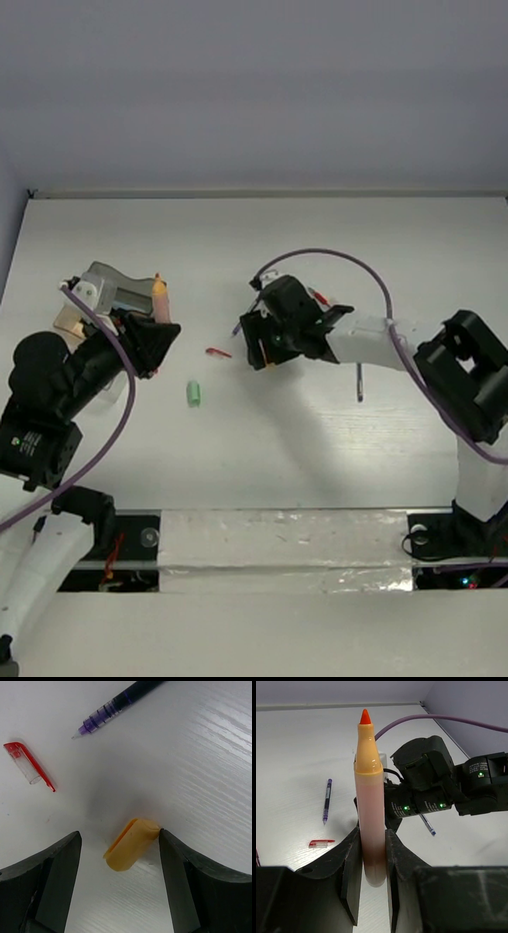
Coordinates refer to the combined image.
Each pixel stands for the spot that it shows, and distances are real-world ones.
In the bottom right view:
Euclidean distance the point at column 477, row 790 to the point at column 357, row 774: 23.4 cm.
line length the uncapped peach highlighter at column 370, row 812 to the blue pen at column 427, row 824: 45.2 cm.
range to the uncapped peach highlighter at column 370, row 812: 10.6 cm.
